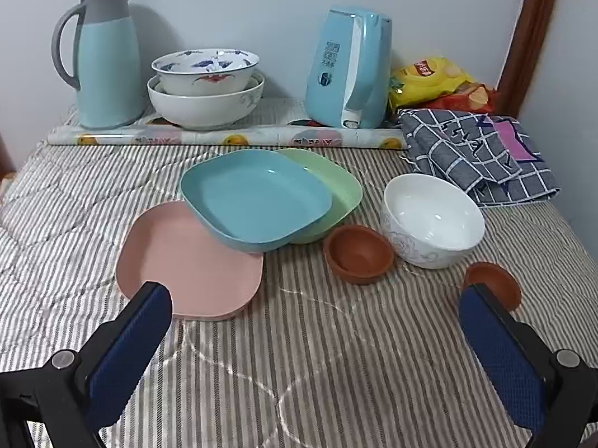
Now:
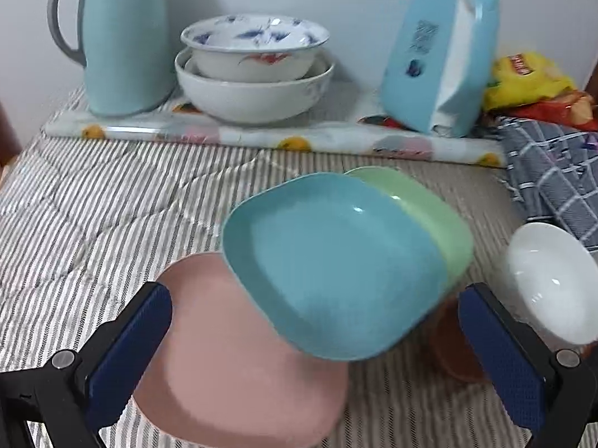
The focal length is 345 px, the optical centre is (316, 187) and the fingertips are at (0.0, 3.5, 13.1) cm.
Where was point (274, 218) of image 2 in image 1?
[216, 178]
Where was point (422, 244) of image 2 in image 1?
[317, 188]
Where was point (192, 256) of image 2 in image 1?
[161, 205]
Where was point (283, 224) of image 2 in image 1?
[222, 182]
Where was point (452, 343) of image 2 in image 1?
[346, 257]
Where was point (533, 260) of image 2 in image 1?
[415, 203]
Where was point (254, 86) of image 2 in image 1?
[204, 98]
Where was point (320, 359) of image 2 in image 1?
[247, 255]
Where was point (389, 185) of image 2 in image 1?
[300, 158]
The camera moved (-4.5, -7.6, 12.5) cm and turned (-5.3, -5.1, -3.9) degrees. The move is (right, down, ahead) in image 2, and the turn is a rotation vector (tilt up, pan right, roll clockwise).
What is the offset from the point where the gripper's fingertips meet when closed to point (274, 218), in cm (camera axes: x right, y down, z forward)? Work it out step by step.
Match in image 1: (216, 178)
Lens distortion: small
Corrected for the turn = (216, 178) rotated by (5.3, 5.1, 3.9) degrees = (250, 141)
Parallax in y = 141 − 218 = -77 px
Pixels from centre = 141 − 187 = -46 px
Depth = (focal length × move down − pixels from centre × move ahead) ÷ parallax = (345 × (-7.6) − (-46) × 12.5) ÷ (-77) = (-2622 − (-575)) ÷ (-77) = -2047 ÷ (-77) = 26.6 cm
Right of the camera = (x − centre x) × depth ÷ focal length = (274 − 316) × 26.6 ÷ 345 = -3.2 cm
Down from the camera = (y − centre y) × depth ÷ focal length = (218 − 187) × 26.6 ÷ 345 = 2.4 cm
From the fingertips = (right, down, depth) − fingertips = (-3.2, 2.4, 26.6) − (0.0, 3.5, 13.1) = (-3.2, -1.1, 13.5) cm
Between the fingers? no
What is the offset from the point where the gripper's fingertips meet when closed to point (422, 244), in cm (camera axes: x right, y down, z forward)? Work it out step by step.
Match in image 1: (317, 188)
Lens distortion: small
Corrected for the turn = (317, 188) rotated by (5.3, 5.1, 3.9) degrees = (349, 157)
Parallax in y = 157 − 244 = -87 px
Pixels from centre = 157 − 187 = -30 px
Depth = (focal length × move down − pixels from centre × move ahead) ÷ parallax = (345 × (-7.6) − (-30) × 12.5) ÷ (-87) = (-2622 − (-375)) ÷ (-87) = -2247 ÷ (-87) = 25.8 cm
Right of the camera ≈ 8.3 cm
Down from the camera ≈ 4.4 cm
From the fingertips = (right, down, depth) − fingertips = (8.3, 4.4, 25.8) − (0.0, 3.5, 13.1) = (8.3, 0.9, 12.7) cm
Between the fingers? no
